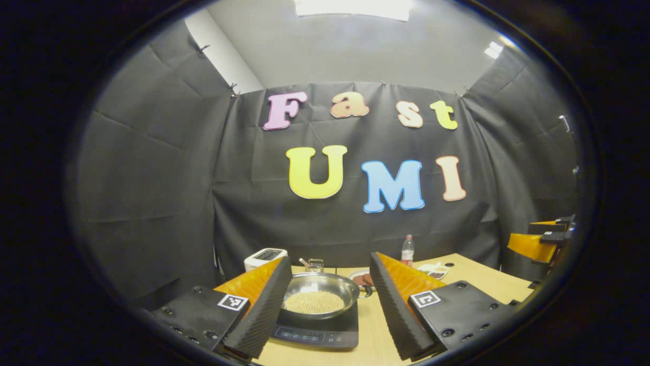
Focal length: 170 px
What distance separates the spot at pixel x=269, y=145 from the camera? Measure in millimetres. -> ~1017 mm
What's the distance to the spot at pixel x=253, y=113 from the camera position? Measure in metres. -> ~1.077 m
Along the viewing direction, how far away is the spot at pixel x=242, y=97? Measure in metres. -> ~1.125 m
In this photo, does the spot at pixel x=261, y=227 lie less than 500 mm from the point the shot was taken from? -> No
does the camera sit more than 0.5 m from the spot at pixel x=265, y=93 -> Yes
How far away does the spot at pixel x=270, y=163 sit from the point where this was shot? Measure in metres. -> ~0.994 m
